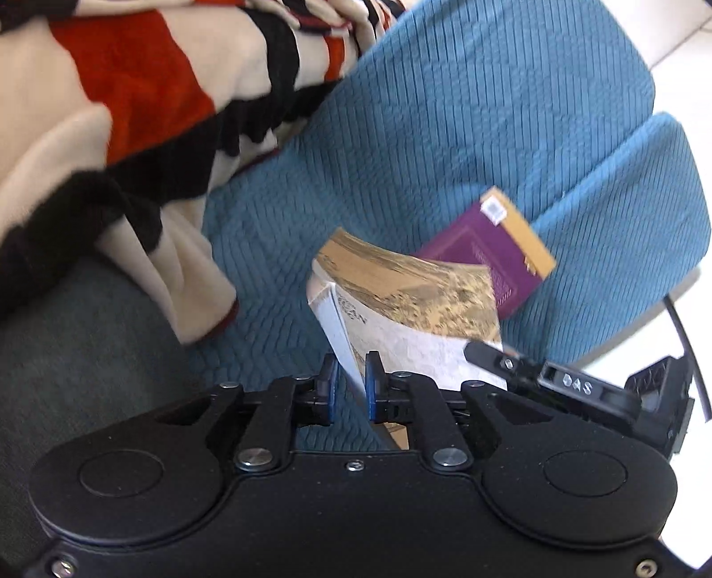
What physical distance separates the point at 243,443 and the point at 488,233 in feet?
1.42

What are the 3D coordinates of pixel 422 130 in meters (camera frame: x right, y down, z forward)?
(0.098, -0.211, 0.425)

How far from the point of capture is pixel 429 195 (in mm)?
477

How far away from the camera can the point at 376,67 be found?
379 millimetres

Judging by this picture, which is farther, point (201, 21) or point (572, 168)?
point (572, 168)

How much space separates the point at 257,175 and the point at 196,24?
22.6 cm

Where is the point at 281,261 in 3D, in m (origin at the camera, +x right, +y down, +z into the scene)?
(-0.075, -0.020, 0.340)

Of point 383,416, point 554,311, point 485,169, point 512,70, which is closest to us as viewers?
point 383,416

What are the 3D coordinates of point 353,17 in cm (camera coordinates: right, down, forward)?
(-0.1, -44.8, 43.1)

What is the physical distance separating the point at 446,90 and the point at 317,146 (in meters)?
0.20

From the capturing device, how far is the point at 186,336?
0.21 m

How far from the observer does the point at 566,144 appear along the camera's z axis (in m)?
0.38

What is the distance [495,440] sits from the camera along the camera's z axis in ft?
0.21

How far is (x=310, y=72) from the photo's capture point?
37.2cm

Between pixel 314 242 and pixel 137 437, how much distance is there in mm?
345

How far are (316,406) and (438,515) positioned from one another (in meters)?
0.06

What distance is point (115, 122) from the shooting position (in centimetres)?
11.2

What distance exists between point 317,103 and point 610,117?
45.1 cm

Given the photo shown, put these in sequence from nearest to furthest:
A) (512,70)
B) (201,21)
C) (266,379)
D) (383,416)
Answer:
1. (383,416)
2. (201,21)
3. (266,379)
4. (512,70)

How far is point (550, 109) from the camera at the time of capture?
1.179ft

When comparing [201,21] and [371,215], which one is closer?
[201,21]

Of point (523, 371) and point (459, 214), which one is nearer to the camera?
point (523, 371)

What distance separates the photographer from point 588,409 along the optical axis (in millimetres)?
170
